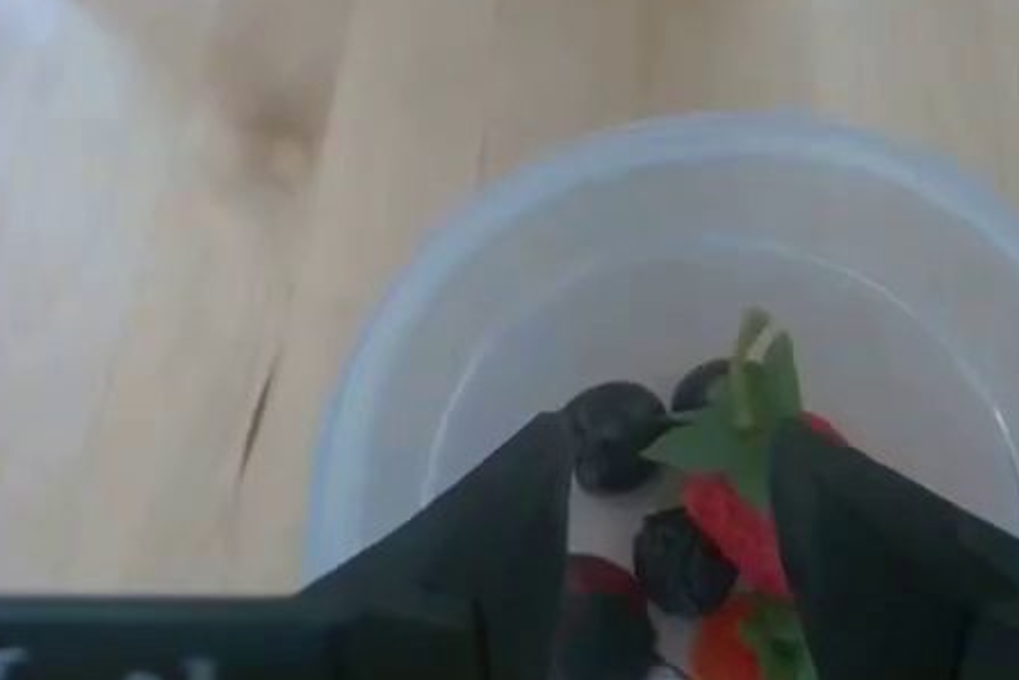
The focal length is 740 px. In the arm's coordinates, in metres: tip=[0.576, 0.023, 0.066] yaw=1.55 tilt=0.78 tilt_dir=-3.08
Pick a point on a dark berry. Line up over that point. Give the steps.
Dark berry: at (687, 571)
Spot straight below the gripper: (660, 516)
Error right in the image ≈ 0.004 m
Error up in the image ≈ -0.011 m
Image right, in the arm's axes = (cos(yaw), sin(yaw)) = (cos(1.55), sin(1.55)) = (0.021, 1.000)
Image up, in the arm's axes = (-sin(yaw), cos(yaw)) = (-1.000, 0.021)
Move = error right × image right + error up × image up = 0.004 × (0.021, 1.000) + (-0.011) × (-1.000, 0.021) = (0.011, 0.004) m
Goal = tip + move = (0.576, 0.023) + (0.011, 0.004) = (0.587, 0.027) m
Length of the move = √(0.011² + 0.004²) = 0.012 m
Lined up before the move (within 0.02 m)? 0.012 < 0.02, so yes
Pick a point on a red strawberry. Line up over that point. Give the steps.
Red strawberry: at (721, 658)
Spot straight below the gripper: (660, 516)
Error right in the image ≈ 0.011 m
Error up in the image ≈ -0.025 m
Image right, in the arm's axes = (cos(yaw), sin(yaw)) = (cos(1.55), sin(1.55)) = (0.021, 1.000)
Image up, in the arm's axes = (-sin(yaw), cos(yaw)) = (-1.000, 0.021)
Move = error right × image right + error up × image up = 0.011 × (0.021, 1.000) + (-0.025) × (-1.000, 0.021) = (0.025, 0.010) m
Goal = tip + move = (0.576, 0.023) + (0.025, 0.010) = (0.601, 0.033) m
Length of the move = √(0.025² + 0.010²) = 0.027 m
Lined up before the move (within 0.02 m)? 0.027 ≥ 0.02, so no
